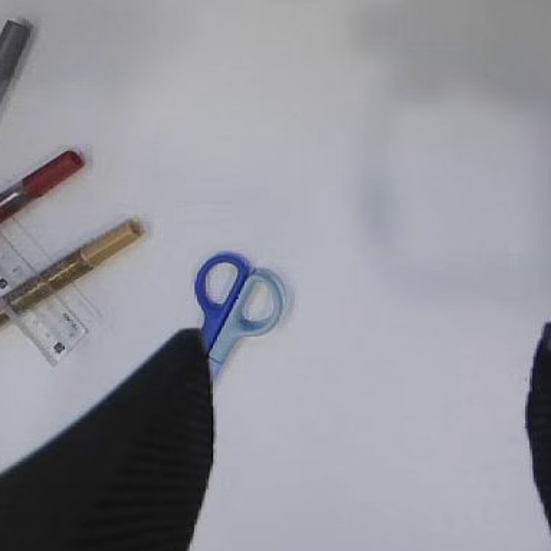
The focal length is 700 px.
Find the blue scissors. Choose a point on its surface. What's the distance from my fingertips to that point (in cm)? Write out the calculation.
Where the fingertips would meet: at (366, 344), depth: about 12.1 cm
Blue scissors: at (228, 324), depth: about 39.0 cm
Forward = object depth - fingertip depth = 39.0 - 12.1 = 26.9 cm
Right of the fingertips: about -7.9 cm
Down from the fingertips: about 4.5 cm
Total distance = sqrt(forward^2 + right^2 + down^2) = sqrt(26.9^2 + (-7.9)^2 + 4.5^2) = 28.4 cm
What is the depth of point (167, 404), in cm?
9.5
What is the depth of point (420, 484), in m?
0.374
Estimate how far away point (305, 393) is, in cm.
38.7
